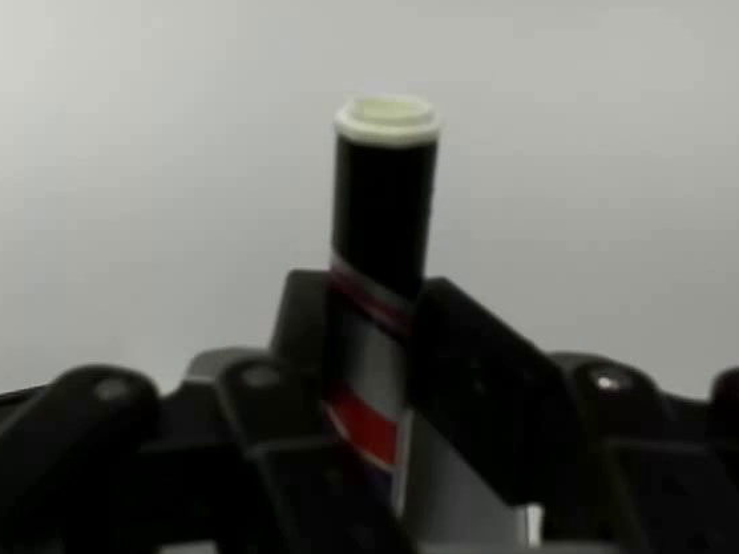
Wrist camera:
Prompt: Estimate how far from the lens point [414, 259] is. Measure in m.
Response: about 0.154 m

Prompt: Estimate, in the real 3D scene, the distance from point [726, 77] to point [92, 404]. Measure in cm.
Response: about 50.7 cm

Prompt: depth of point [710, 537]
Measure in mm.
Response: about 98 mm

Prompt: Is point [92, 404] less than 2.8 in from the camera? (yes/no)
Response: no

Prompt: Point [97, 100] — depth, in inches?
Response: about 15.3 in

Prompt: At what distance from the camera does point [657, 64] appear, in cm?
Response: about 53.7 cm

